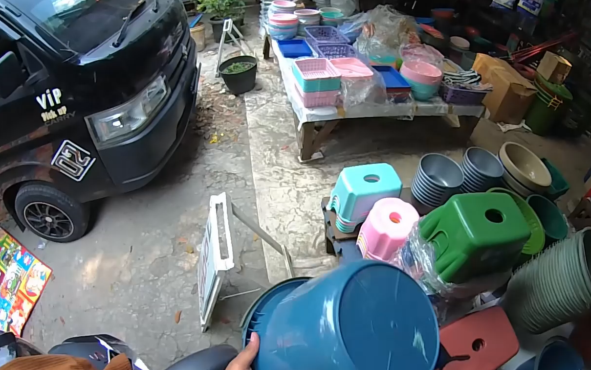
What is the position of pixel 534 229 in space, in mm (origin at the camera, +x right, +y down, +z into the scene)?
(954, 144, 921)

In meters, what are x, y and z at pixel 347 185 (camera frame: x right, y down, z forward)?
(0.192, 0.002, 1.098)

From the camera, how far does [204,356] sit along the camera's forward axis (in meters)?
0.791

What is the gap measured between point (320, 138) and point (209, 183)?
0.820 m

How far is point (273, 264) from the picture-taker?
159.8 cm

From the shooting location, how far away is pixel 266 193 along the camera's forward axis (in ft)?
6.430

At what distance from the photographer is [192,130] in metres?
2.434

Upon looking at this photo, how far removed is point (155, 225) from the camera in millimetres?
1829

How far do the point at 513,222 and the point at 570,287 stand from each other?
295 millimetres

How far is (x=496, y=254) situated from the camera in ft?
1.915

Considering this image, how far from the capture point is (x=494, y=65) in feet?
8.404

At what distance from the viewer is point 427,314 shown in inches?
14.26

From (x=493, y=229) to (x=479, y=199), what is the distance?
0.290ft

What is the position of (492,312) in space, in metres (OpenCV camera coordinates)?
(0.533, 0.334, 0.637)

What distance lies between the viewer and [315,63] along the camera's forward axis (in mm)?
1878

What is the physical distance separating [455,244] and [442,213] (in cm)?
8.6
